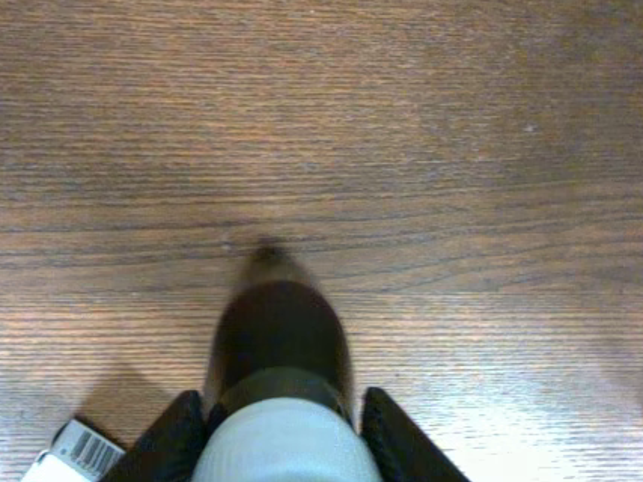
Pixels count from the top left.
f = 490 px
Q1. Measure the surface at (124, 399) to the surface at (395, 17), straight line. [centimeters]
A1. Approx. 16.3 cm

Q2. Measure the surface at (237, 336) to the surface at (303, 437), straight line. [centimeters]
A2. Approx. 9.6 cm

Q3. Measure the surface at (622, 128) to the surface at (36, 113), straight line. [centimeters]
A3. Approx. 20.9 cm

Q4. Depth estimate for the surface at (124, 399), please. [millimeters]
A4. Approx. 166 mm

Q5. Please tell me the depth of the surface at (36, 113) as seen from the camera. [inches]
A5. Approx. 6.0 in

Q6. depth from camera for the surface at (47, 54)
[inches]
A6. Approx. 6.0 in

